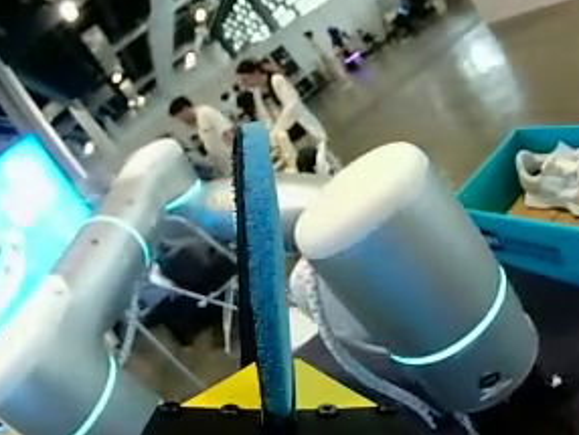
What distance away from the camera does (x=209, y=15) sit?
7.353m

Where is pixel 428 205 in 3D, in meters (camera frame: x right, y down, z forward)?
(0.077, -0.006, 0.228)

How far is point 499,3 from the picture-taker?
5042 mm

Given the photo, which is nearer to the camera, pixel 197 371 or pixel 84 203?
pixel 84 203

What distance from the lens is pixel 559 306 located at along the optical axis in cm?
62.3

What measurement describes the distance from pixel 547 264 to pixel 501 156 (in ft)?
1.036

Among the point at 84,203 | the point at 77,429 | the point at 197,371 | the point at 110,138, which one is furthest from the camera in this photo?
the point at 110,138

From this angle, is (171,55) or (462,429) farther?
(171,55)

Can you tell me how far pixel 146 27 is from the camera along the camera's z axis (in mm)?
7074

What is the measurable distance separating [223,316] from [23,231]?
1.737 meters

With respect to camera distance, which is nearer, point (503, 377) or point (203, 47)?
point (503, 377)

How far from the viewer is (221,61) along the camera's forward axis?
742.7 centimetres

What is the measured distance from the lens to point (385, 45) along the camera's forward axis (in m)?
7.305

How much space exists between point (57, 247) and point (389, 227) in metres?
1.801

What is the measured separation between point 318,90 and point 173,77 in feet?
8.812

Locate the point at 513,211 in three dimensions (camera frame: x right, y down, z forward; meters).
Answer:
(0.521, -0.011, 0.898)

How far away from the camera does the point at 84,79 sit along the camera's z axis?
22.663 ft

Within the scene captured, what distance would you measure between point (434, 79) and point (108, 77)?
560.9cm

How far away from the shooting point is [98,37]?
21.979 feet

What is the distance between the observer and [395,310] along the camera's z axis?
238 mm

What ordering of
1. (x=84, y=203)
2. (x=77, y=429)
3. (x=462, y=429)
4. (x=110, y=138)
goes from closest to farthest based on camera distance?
(x=77, y=429) < (x=462, y=429) < (x=84, y=203) < (x=110, y=138)

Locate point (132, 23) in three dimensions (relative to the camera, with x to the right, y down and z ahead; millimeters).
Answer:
(-2937, -3636, 7026)

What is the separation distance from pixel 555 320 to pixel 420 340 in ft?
1.734
